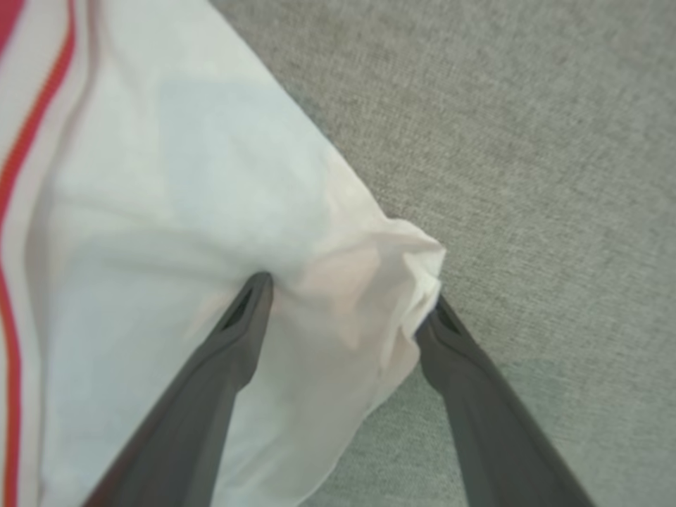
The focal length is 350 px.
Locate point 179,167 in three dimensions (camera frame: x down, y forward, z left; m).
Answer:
(-0.020, 0.077, 0.036)

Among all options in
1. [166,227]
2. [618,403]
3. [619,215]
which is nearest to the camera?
[166,227]

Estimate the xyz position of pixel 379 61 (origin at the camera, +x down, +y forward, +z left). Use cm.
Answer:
(-4.3, 7.7, -0.9)

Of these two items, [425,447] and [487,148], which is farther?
[425,447]

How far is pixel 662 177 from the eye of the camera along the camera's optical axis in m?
0.099

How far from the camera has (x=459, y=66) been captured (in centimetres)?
8.0

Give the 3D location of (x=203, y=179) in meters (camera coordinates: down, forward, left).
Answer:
(-0.017, 0.079, 0.031)

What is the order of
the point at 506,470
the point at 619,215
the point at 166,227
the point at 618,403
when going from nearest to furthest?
the point at 506,470 < the point at 166,227 < the point at 619,215 < the point at 618,403

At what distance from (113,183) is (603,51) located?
12.1 cm

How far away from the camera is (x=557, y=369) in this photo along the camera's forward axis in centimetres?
11.6

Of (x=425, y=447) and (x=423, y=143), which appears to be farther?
(x=425, y=447)

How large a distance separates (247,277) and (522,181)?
77mm

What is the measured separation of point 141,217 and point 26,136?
2.9 centimetres

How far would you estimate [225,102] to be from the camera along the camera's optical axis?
7.5cm

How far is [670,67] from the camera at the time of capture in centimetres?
8.9

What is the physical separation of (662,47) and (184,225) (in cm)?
13.0

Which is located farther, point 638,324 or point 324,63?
point 638,324

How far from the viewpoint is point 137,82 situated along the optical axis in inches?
2.77

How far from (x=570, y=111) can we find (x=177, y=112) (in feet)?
0.313

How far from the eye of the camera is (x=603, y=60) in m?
0.085

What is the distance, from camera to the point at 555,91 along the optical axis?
0.280 ft

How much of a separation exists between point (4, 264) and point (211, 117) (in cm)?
6.3

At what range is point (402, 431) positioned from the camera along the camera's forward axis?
4.52 inches
